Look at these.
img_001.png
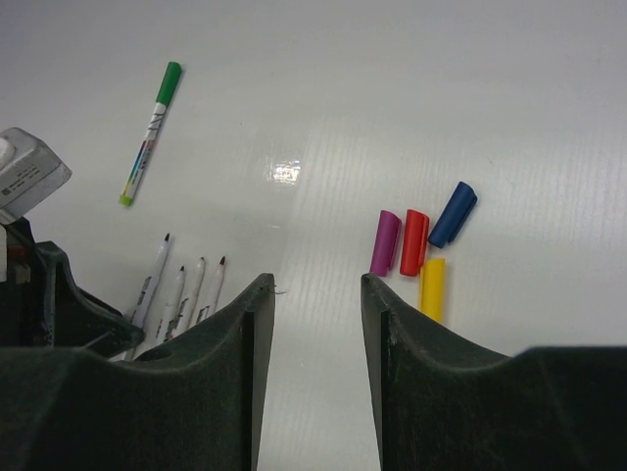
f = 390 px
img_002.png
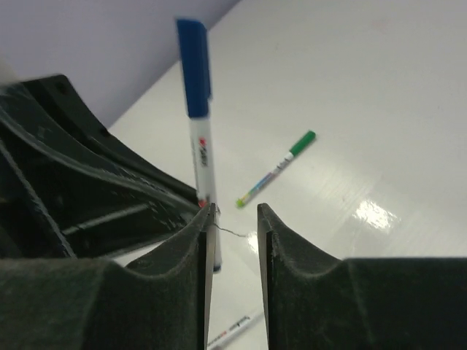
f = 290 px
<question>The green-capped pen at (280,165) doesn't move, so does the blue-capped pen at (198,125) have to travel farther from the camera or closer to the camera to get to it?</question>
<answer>farther</answer>
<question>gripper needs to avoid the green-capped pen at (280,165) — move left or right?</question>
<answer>left</answer>
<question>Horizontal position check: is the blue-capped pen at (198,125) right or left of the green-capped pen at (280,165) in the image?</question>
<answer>left</answer>
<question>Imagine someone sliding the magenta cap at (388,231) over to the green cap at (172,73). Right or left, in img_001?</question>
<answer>left</answer>
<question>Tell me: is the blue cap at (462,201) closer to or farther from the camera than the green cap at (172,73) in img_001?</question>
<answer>closer</answer>
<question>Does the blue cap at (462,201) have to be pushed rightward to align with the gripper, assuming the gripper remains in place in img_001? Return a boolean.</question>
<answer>false</answer>
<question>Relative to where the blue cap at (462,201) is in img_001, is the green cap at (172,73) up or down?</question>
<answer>up</answer>
